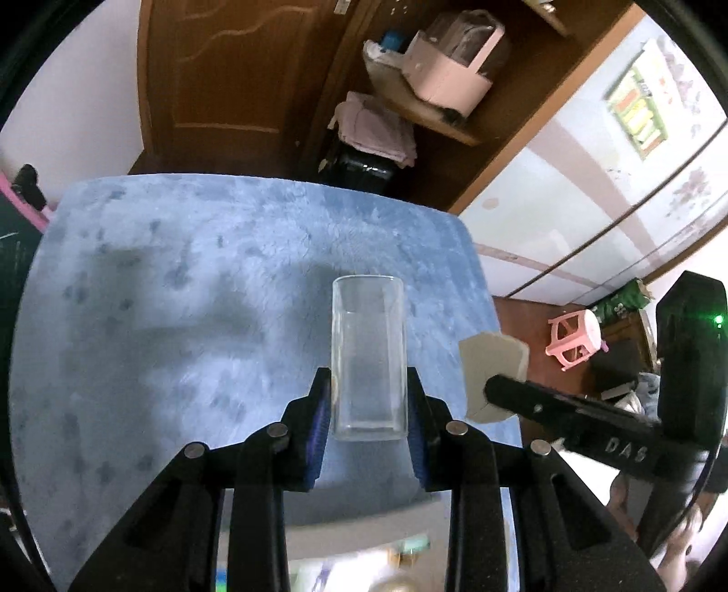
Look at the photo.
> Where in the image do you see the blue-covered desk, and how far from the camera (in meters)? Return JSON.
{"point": [159, 319], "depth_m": 0.213}
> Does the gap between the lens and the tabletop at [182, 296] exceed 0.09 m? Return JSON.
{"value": true}
